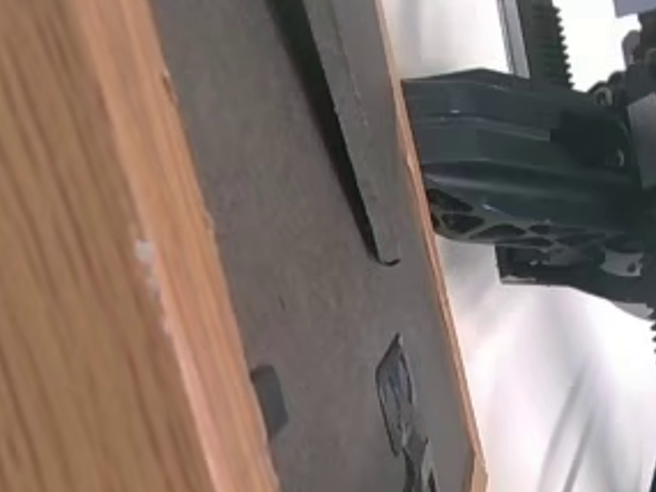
Input: The surface at 574,187 vs the surface at 104,21: how much deeper into the scene is the first?
A) 8.4 cm
B) 13.0 cm
C) 3.4 cm
D) 5.4 cm
Output: B
Input: Between the surface at 574,187 and the surface at 104,21, what's the distance?
A) 6.9 cm
B) 62.3 cm
C) 30.0 cm
D) 14.4 cm
Output: D
Input: Depth reading at the surface at 454,178?
A) 5.5 cm
B) 17.1 cm
C) 9.7 cm
D) 3.1 cm
Output: B
Input: closest to cam between the surface at 479,145 and the surface at 323,148?
A) the surface at 323,148
B) the surface at 479,145
Output: A
